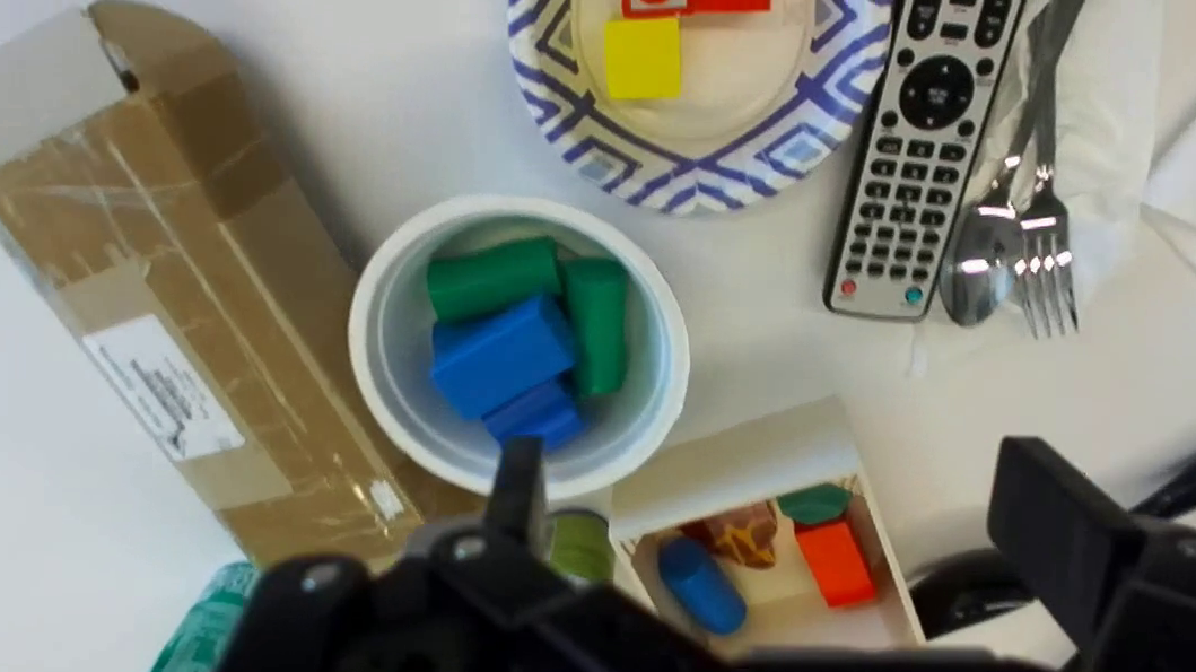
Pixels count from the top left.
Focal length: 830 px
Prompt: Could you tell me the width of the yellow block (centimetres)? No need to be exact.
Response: 3 centimetres wide.

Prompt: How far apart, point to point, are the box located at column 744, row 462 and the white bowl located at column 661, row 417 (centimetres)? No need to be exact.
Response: About 7 centimetres.

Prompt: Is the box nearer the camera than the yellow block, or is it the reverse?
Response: The yellow block is in front.

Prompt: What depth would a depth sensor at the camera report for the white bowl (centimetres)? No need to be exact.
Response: 37 centimetres, roughly.

